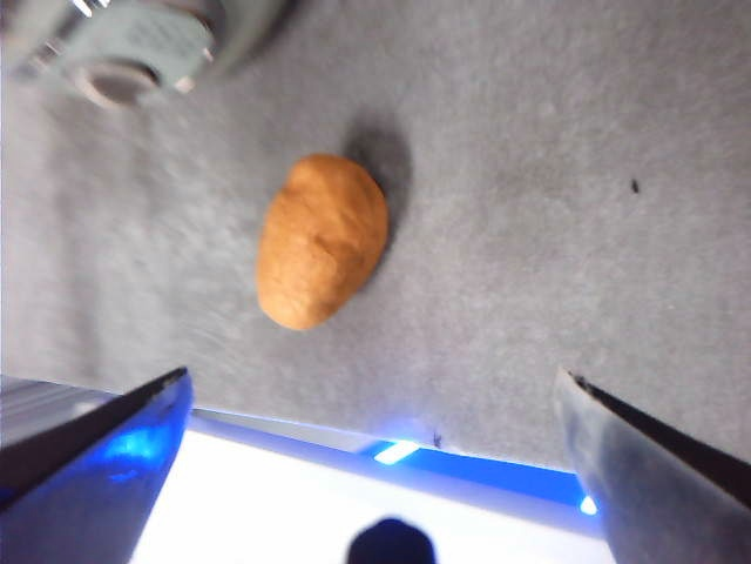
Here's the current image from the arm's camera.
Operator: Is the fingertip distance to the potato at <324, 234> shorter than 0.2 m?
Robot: yes
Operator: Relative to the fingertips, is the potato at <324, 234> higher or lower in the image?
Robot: higher
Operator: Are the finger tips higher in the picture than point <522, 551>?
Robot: yes
